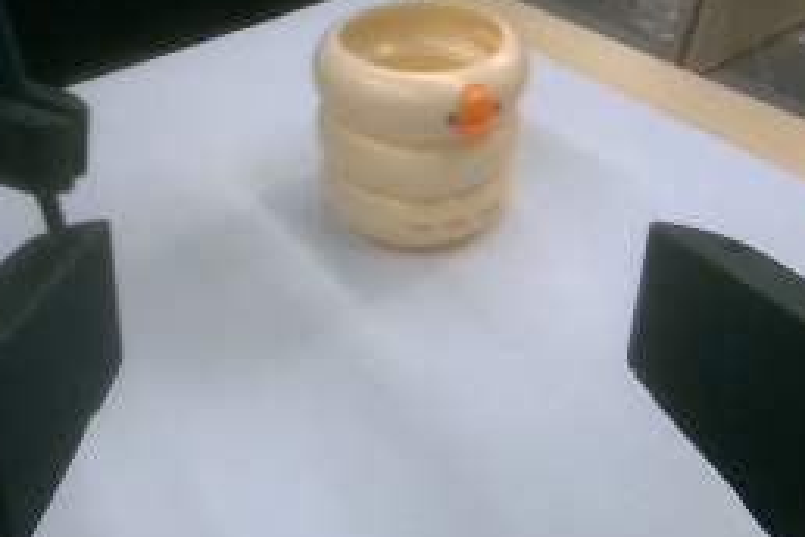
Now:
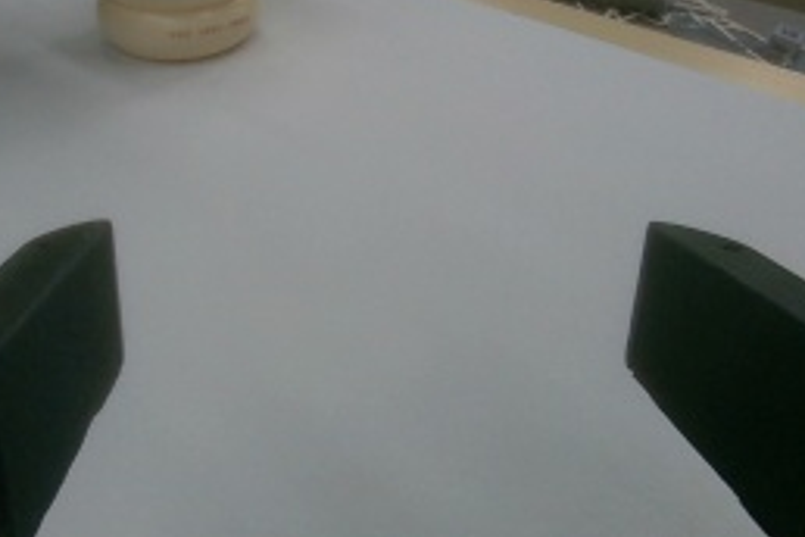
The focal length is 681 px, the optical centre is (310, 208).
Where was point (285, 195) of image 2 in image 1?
[555, 524]
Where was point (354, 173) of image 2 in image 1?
[646, 496]
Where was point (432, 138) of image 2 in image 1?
hidden
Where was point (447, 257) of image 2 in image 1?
out of view
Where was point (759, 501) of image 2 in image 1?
on the gripper
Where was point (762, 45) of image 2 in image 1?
out of view
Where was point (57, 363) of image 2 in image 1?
on the gripper
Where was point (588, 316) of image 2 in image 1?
out of view
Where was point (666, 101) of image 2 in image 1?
out of view
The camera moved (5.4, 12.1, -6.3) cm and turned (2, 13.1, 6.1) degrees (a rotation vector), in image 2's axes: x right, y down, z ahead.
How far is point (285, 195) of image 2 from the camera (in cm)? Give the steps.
Same point in image 1: (555, 524)
Lens distortion: small
Without the rotation = (555, 524) rotated by (-2, -13.1, -6.1) degrees = (424, 515)
Parallax in y = 515 − 195 = 320 px
Pixels from centre = 515 − 208 = 307 px
Depth = (focal length × move down − pixels from centre × move ahead) / parallax = (681 × 12.1 − 307 × (-6.3)) / 320 = (8240.1 − (-1934.1)) / 320 = 10174.2 / 320 = 31.8 cm
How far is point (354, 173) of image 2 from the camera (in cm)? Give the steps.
Same point in image 1: (646, 496)
Lens distortion: small
Without the rotation = (646, 496) rotated by (-2, -13.1, -6.1) degrees = (500, 472)
Parallax in y = 472 − 173 = 299 px
Pixels from centre = 472 − 208 = 264 px
Depth = (focal length × move down − pixels from centre × move ahead) / parallax = (681 × 12.1 − 264 × (-6.3)) / 299 = (8240.1 − (-1663.2)) / 299 = 9903.3 / 299 = 33.1 cm
